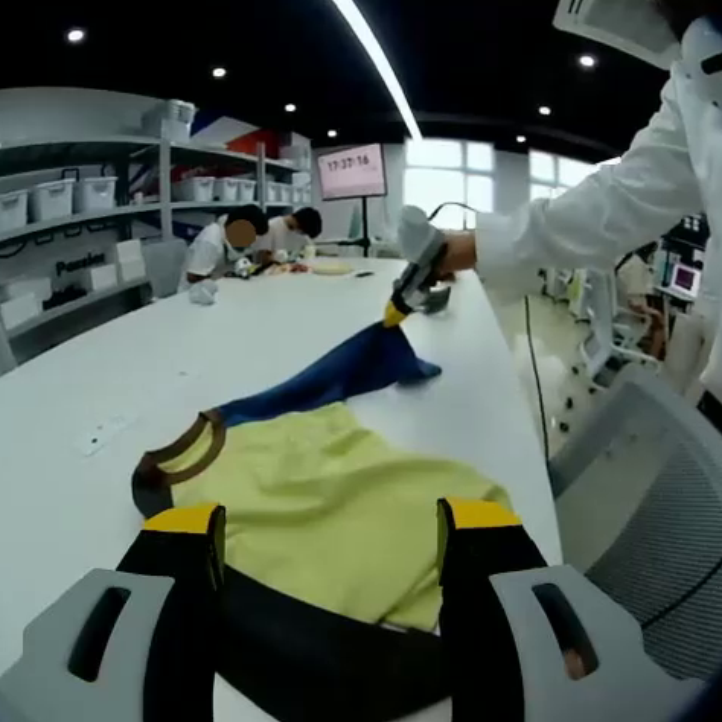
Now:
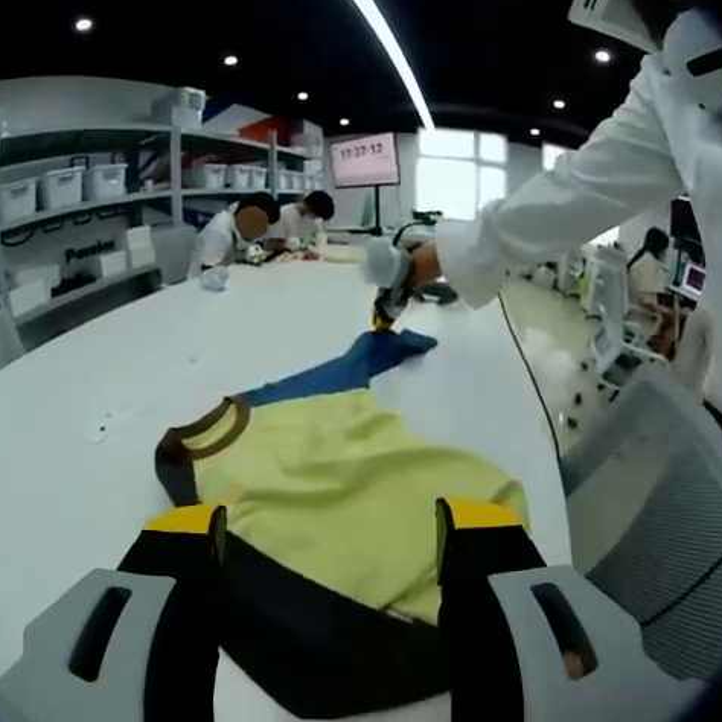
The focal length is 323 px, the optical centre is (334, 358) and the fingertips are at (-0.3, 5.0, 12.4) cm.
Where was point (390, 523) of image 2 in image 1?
[373, 538]
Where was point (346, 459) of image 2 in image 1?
[325, 476]
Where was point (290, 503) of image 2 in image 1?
[269, 523]
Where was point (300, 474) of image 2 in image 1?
[279, 493]
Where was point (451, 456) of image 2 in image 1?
[435, 467]
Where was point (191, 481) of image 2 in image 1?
[169, 505]
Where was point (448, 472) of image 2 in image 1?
[431, 484]
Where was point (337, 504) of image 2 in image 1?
[317, 523]
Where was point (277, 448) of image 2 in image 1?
[255, 468]
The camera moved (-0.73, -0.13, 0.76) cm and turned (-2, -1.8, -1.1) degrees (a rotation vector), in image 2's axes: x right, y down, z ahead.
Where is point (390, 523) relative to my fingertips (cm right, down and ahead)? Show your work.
Same point in image 1: (373, 538)
Lens distortion: noticeable, but triangulation still works here
Without the rotation = (373, 538) rotated by (2, 1.8, 1.1) degrees = (379, 525)
Shift in x = 379 - 390 = -11 px
Pixels from centre = 379 - 334 = 45 px
Depth = (focal length × move right - pixels from centre × move ahead) / shift = (323 × (-0.73) - 45 × 0.76) / (-11) = (-235.79 - 34.2) / (-11) = -269.99 / (-11) = 24.5 cm
Right of the camera ≈ 4.7 cm
Down from the camera ≈ 13.9 cm
Offset = (right, down, depth) - fingertips = (4.7, 13.9, 24.5) - (-0.3, 5.0, 12.4) = (5.0, 8.9, 12.1) cm
Between the fingers? no
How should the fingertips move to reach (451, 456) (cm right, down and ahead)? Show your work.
Same point in image 1: (435, 467)
Lens distortion: small
Without the rotation = (435, 467) rotated by (2, 1.8, 1.1) degrees = (443, 458)
Shift in x = 443 - 451 = -8 px, too small to triangulate
Estimated depth ≈ 28.6 cm
Right of the camera ≈ 11.2 cm
Down from the camera ≈ 9.4 cm
Offset = (right, down, depth) - fingertips = (11.2, 9.4, 28.6) - (-0.3, 5.0, 12.4) = (11.5, 4.4, 16.2) cm
Between the fingers? no
